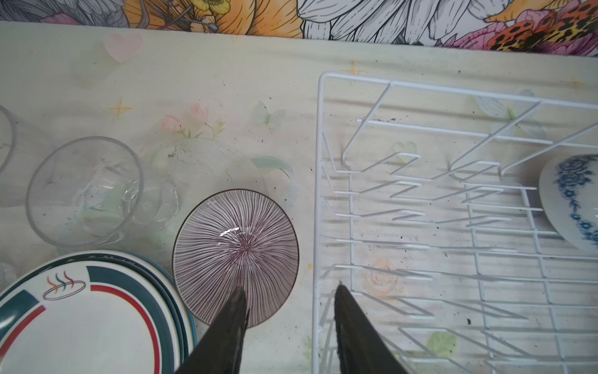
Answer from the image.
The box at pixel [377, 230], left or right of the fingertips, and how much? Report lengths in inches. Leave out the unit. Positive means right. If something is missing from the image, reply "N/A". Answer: N/A
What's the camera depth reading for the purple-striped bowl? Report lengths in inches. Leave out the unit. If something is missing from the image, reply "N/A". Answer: 8.0
